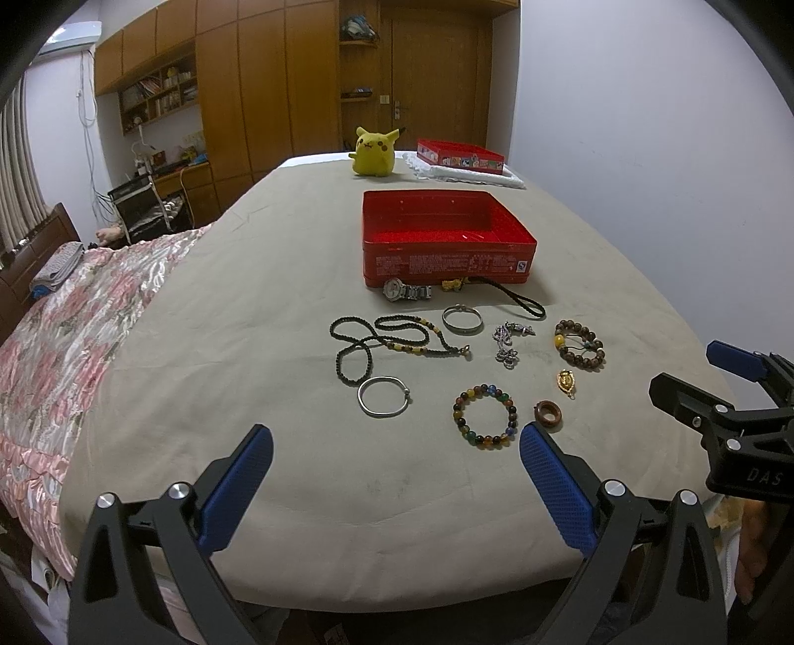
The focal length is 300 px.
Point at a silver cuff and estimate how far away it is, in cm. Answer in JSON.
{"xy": [462, 319], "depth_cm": 36.6}
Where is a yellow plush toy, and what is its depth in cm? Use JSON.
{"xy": [375, 152], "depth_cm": 76.0}
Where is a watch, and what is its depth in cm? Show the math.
Position in the image: (405, 290)
Endpoints: (382, 290), (431, 290)
Size in pixels = 431 − 382 = 49 px
True size ≈ 6.4 cm
Distance = focal length × true size ÷ size in pixels = 300 × 6.4 ÷ 49 = 39.2 cm
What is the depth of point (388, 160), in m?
0.79
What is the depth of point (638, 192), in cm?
86.5
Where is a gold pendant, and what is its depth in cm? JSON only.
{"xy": [567, 383], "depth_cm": 28.6}
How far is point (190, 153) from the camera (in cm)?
208.8
